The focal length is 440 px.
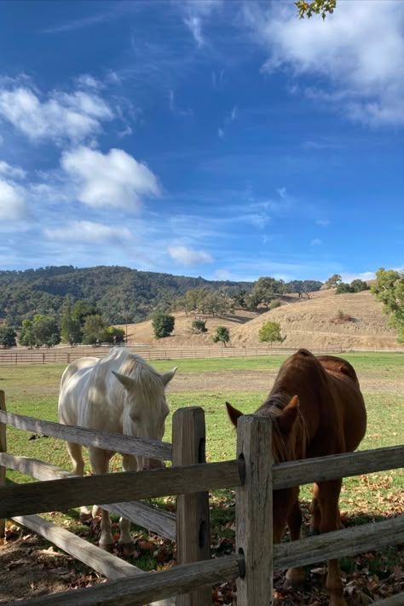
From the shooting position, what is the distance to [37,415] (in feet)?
46.2

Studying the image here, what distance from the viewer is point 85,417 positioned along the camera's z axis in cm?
512

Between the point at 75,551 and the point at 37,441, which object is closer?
the point at 75,551

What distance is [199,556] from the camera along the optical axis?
2463 mm

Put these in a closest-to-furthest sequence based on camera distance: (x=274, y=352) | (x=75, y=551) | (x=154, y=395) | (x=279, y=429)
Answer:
1. (x=279, y=429)
2. (x=75, y=551)
3. (x=154, y=395)
4. (x=274, y=352)

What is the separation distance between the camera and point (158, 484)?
1992 millimetres

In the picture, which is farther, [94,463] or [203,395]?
[203,395]

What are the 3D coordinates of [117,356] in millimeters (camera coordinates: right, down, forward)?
(-1000, 633, 5168)

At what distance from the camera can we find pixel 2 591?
394 cm

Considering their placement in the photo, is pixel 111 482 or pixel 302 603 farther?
pixel 302 603

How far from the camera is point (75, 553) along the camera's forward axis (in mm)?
3623

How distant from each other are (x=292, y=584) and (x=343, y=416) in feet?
5.50

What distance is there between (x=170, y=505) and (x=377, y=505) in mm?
2914

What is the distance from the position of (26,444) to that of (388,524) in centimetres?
949

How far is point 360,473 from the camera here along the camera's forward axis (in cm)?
262

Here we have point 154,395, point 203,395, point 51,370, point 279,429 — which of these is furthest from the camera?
point 51,370

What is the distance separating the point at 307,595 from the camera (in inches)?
153

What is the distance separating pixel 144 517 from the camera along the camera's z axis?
310cm

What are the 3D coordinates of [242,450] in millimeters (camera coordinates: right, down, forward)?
(212, 773, 2297)

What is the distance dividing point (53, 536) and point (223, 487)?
258 centimetres

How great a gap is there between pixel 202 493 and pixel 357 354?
5990cm

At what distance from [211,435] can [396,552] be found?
270 inches

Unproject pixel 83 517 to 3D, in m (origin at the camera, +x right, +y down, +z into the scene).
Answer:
(-1.55, 2.81, 5.74)
